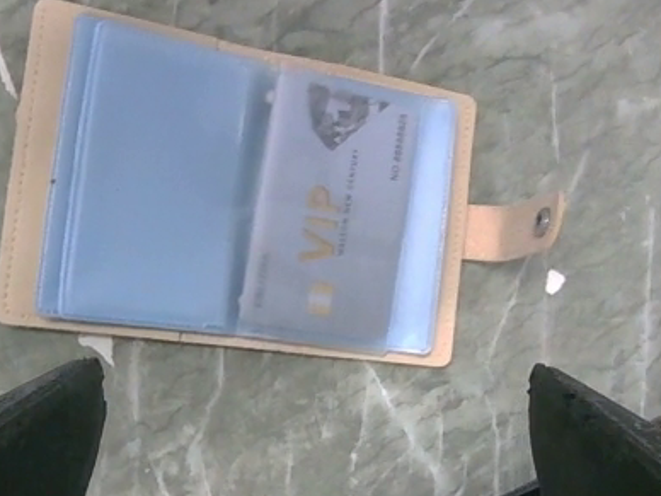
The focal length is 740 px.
So how long's the card holder at 237,210?
[A] 43.4 centimetres
[B] 19.0 centimetres
[C] 12.5 centimetres
[D] 28.7 centimetres
Answer: [B] 19.0 centimetres
5 centimetres wide hole, the card holder at 237,210 pass or not
[A] No
[B] Yes
Answer: [A] No
